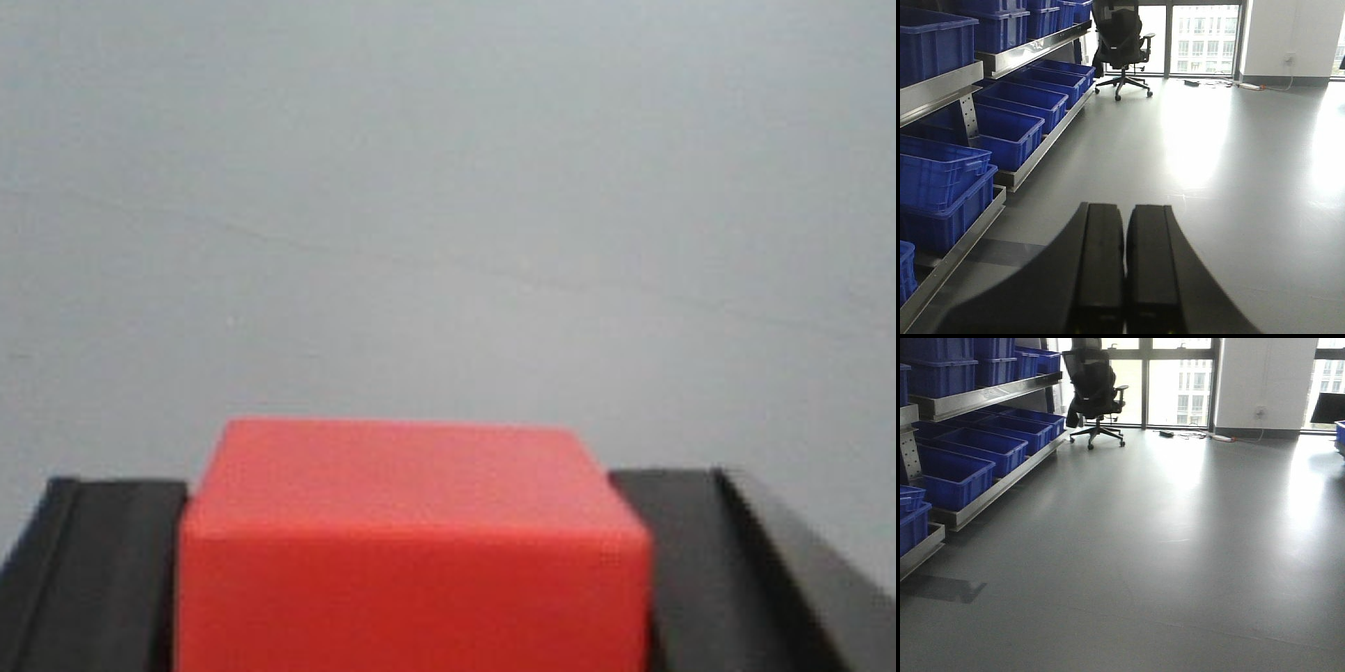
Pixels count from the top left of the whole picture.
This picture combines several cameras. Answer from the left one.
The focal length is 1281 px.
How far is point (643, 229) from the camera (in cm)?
146.9
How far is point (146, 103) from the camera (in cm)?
161.9
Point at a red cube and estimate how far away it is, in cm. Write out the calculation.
Position in the image: (410, 658)
Edge pixels: (176, 646), (647, 646)
Size in pixels = 647 - 176 = 471 px
Actual size ≈ 3.5 cm
Distance from the camera = focal length * actual size / size in pixels = 1281 * 3.5 / 471 = 9.5 cm
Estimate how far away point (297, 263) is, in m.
1.455
